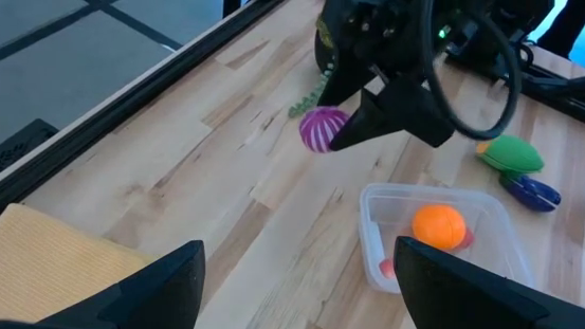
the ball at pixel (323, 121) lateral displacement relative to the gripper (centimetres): right 5
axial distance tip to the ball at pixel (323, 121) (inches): 10
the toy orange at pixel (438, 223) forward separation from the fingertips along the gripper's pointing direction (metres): 0.24
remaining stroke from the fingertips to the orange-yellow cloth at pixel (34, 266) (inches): 6
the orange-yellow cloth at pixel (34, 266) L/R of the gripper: left
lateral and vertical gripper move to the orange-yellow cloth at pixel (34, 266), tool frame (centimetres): left 21; down 10
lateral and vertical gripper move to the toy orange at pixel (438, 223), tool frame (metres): right 0.18; down 0.10
